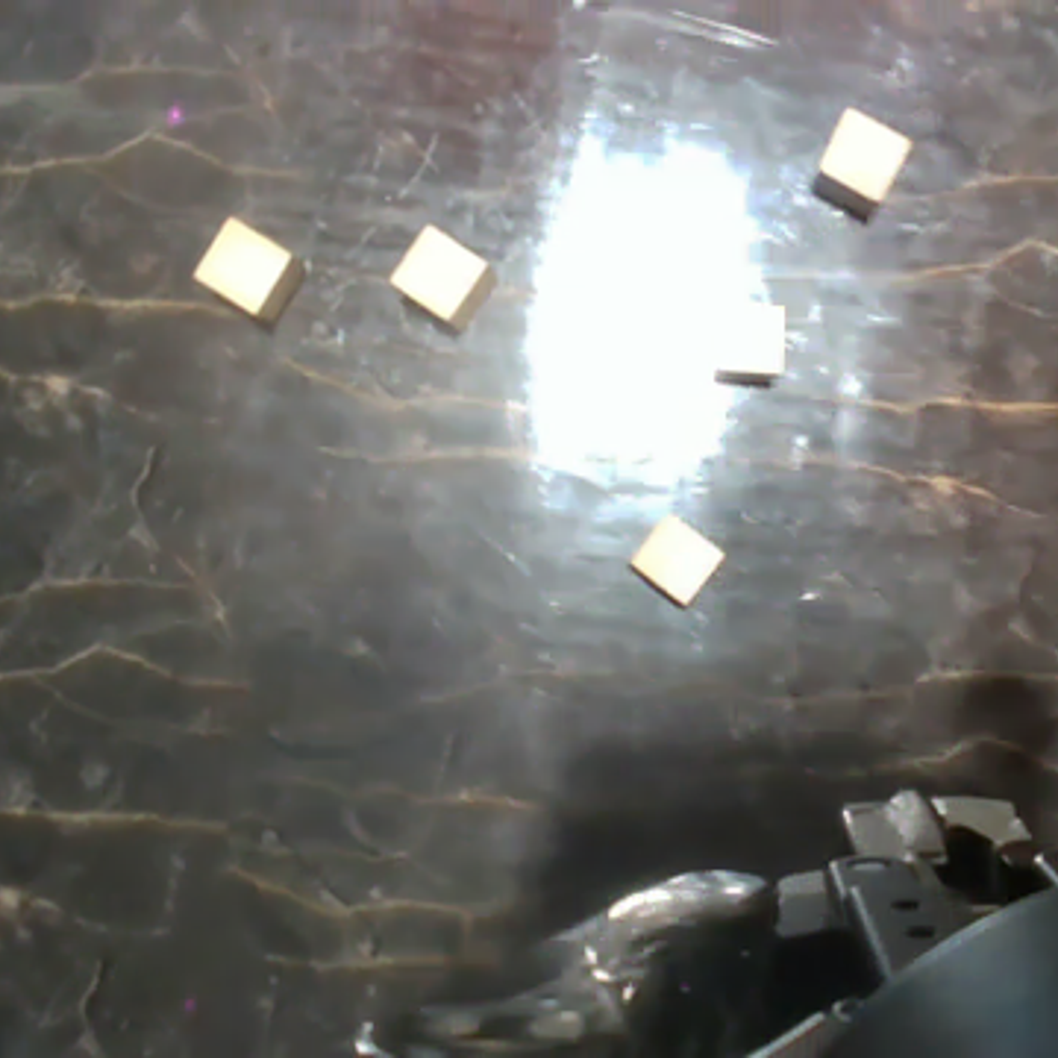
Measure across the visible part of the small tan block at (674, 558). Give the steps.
Real size ≈ 2.1 cm
Edges: (646, 537), (705, 581)
Size in the image = √((705 - 646)² + (581 - 537)²) = 74 px
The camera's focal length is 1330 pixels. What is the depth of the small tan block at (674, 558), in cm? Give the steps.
Depth = focal length · real size / size in the image = 1330 · 2.1 / 74 = 37.7 cm
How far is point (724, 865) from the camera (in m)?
0.392
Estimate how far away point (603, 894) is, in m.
0.390
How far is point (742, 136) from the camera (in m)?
0.392
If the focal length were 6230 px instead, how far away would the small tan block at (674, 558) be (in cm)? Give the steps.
Depth = focal length · real size / size in the image = 6230 · 2.1 / 74 = 176.8 cm
